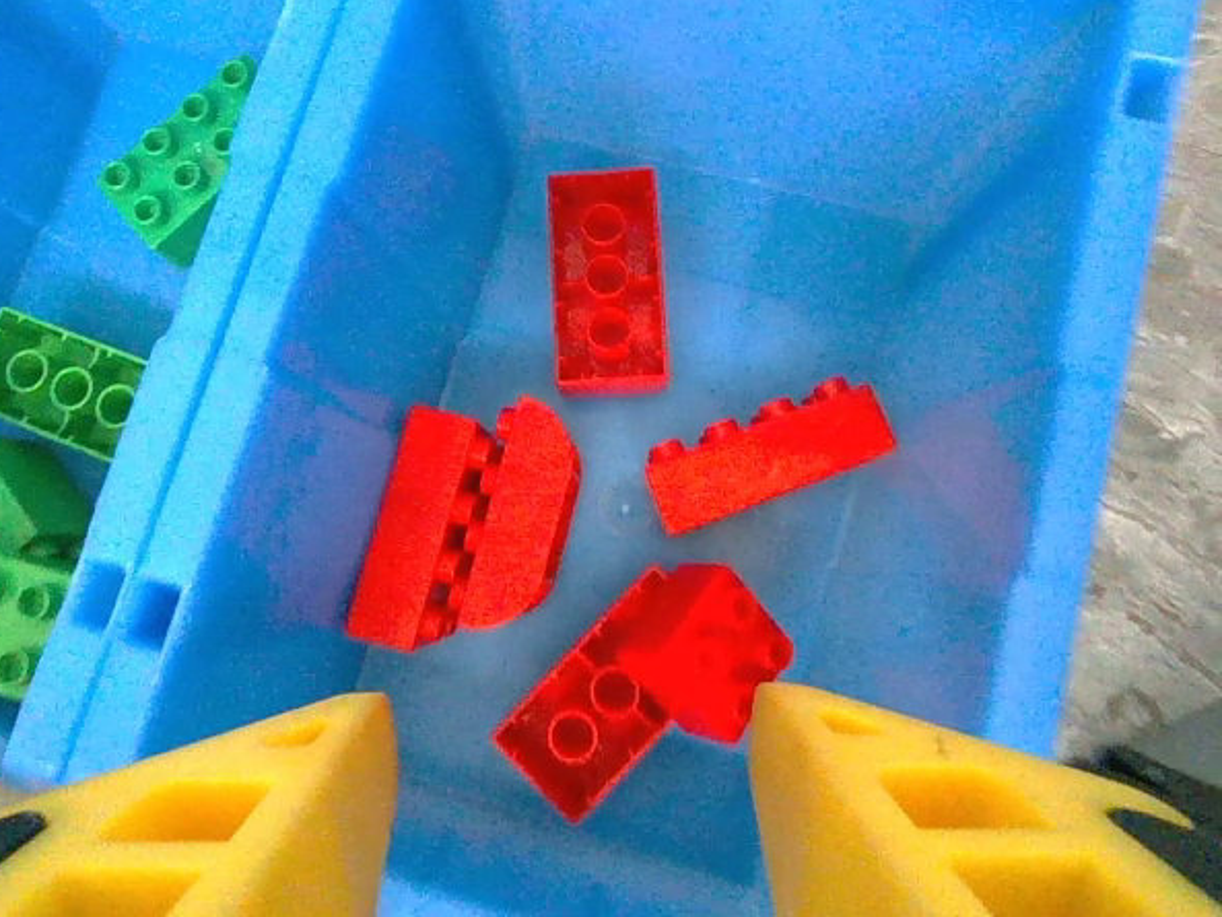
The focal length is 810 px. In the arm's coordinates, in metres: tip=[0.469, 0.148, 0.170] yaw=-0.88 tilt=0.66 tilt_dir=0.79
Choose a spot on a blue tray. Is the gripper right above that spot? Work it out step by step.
Blue tray: at (903, 132)
Going straight down, the gripper lands at: (608, 657)
Offset right in the picture ~ 0.080 m
Offset up in the picture ~ 0.130 m
Picture right, in the arm's axes = (cos(yaw), sin(yaw)) = (cos(-0.88), sin(-0.88)) = (0.637, -0.771)
Picture up, in the arm's axes = (-sin(yaw), cos(yaw)) = (0.771, 0.637)
Move = offset right * picture right + offset up * picture up = 0.080 * (0.637, -0.771) + 0.130 * (0.771, 0.637) = (0.151, 0.021) m
Goal = tip + move = (0.469, 0.148) + (0.151, 0.021) = (0.620, 0.169) m
Distance to move = sqrt(0.151**2 + 0.021**2) = 0.152 m
Lined up (within 0.02 m)? 0.152 >= 0.02, so no
